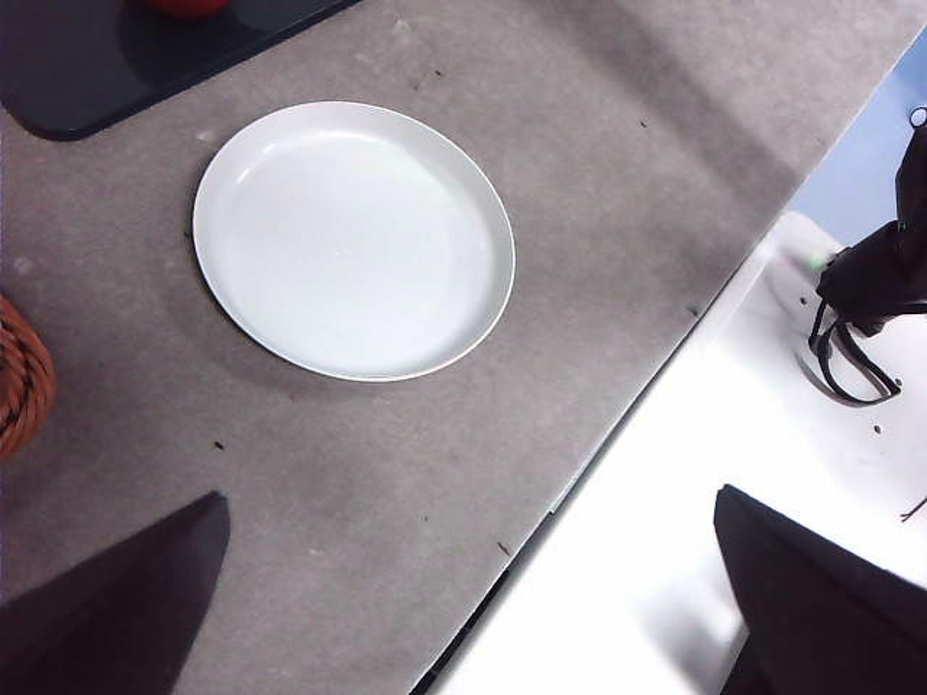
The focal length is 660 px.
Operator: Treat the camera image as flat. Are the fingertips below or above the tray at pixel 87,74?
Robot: below
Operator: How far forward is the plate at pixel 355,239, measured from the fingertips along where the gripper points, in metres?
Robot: approximately 0.294 m
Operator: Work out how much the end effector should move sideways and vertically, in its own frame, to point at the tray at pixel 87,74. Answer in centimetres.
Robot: left 22.7 cm and up 8.6 cm
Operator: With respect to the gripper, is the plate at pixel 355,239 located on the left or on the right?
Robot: left
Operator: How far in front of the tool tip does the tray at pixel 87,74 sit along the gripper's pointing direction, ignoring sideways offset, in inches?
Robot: approximately 12.3 in
